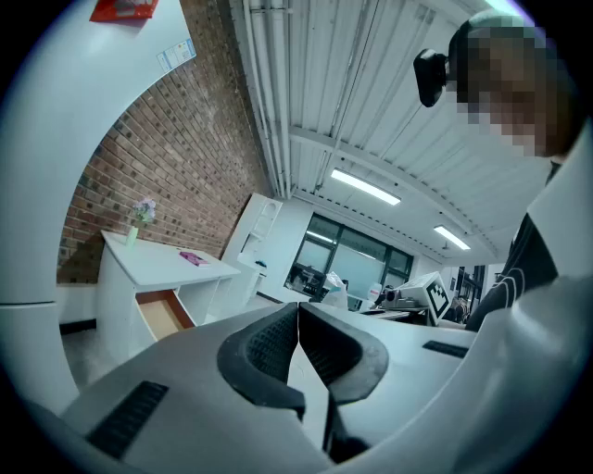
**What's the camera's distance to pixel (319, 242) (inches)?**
159.5 inches

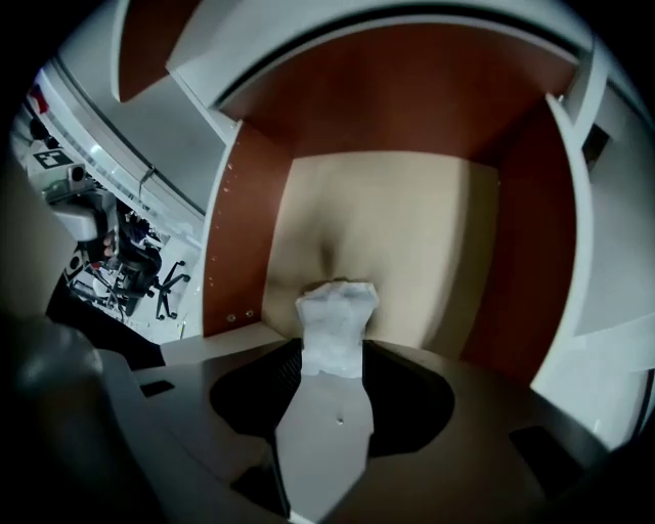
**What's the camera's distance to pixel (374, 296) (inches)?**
6.9 inches

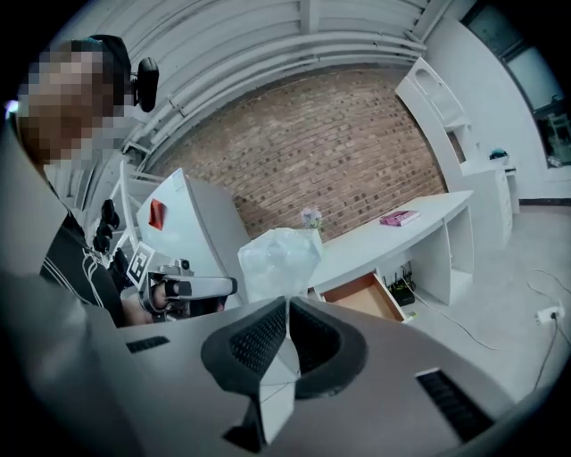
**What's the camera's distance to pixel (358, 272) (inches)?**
24.1 inches

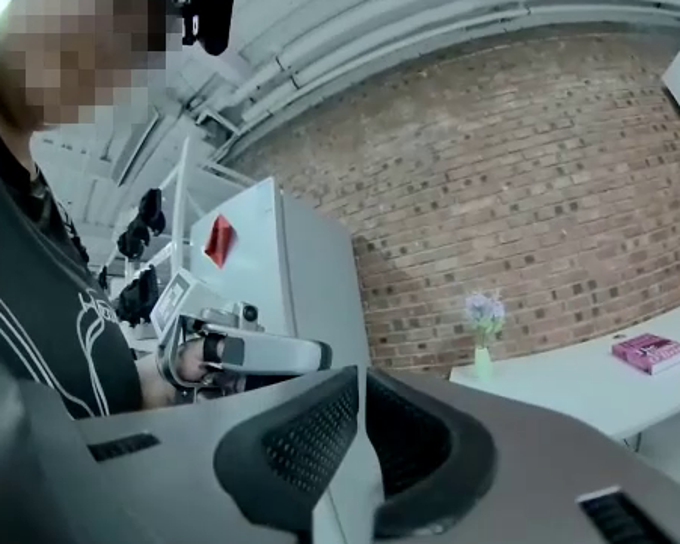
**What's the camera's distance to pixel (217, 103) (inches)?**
54.9 inches

